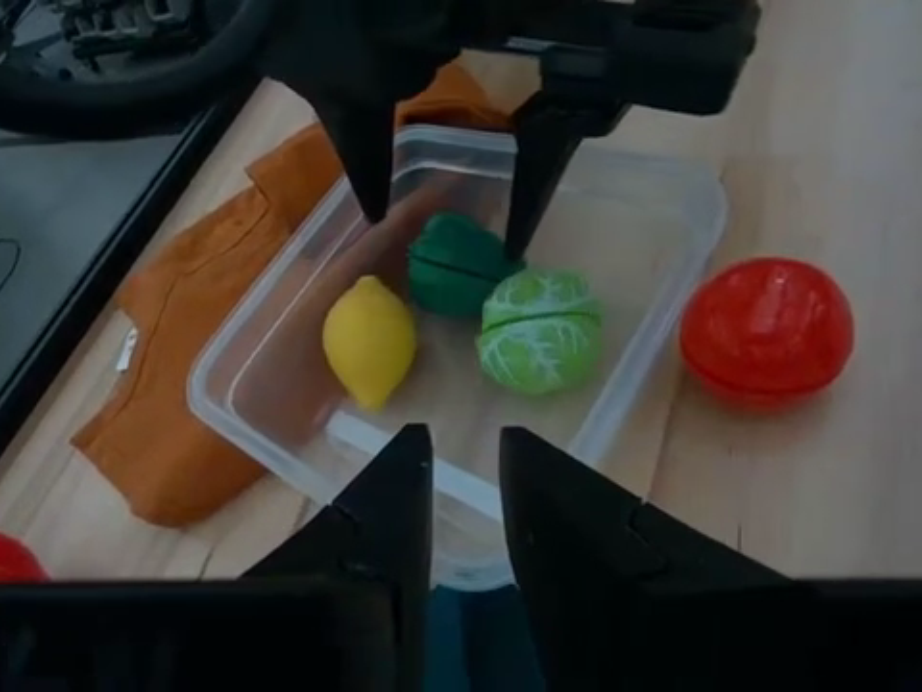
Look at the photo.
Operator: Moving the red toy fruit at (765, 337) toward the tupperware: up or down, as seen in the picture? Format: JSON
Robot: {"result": "up"}
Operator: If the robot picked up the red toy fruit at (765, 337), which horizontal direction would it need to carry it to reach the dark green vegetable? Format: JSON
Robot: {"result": "left"}
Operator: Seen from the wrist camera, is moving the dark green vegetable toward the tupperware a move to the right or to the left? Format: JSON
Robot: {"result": "right"}
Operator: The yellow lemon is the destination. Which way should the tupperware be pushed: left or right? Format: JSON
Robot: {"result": "left"}
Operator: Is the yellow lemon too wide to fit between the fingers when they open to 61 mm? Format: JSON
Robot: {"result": false}
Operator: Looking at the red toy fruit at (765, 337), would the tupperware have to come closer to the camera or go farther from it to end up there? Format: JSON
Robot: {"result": "closer"}
